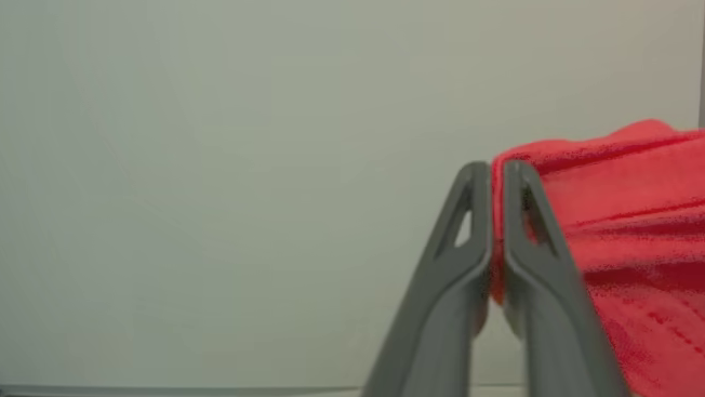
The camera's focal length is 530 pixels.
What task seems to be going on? Handling a piece of cloth
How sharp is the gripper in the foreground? Rather soft and blurry
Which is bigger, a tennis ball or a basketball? A basketball is bigger than a tennis ball.
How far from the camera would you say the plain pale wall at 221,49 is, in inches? 21.7 inches.
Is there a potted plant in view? No, there is no potted plant in view.
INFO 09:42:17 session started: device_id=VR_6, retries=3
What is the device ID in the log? The device ID is VR_6.
